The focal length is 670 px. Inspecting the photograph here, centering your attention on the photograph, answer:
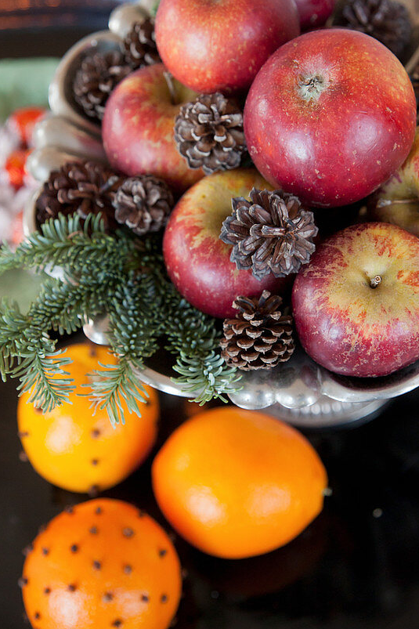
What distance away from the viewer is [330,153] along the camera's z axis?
0.38 m

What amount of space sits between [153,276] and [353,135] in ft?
0.55

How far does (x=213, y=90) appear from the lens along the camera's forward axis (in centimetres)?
45

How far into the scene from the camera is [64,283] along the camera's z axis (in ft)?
1.45

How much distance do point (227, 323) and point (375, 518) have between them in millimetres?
245

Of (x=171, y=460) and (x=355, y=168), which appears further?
(x=171, y=460)

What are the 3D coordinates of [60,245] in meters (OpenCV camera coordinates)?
(-0.10, -0.04, 0.43)

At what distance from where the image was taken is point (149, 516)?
51 centimetres

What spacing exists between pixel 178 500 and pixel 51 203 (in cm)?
23

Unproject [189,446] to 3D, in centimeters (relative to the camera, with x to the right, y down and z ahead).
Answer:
(-1, 10, 49)

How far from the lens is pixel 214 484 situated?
1.53 feet

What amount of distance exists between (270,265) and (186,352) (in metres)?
0.08

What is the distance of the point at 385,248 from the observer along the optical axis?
0.39 m

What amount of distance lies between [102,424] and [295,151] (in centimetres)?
24

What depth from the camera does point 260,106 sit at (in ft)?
1.28

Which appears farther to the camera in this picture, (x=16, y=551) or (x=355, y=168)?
(x=16, y=551)

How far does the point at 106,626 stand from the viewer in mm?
431

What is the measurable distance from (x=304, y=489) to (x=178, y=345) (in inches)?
5.9

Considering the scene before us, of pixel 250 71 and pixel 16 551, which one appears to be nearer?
pixel 250 71

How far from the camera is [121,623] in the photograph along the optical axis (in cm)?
43

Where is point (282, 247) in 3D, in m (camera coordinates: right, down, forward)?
(0.04, -0.04, 0.37)
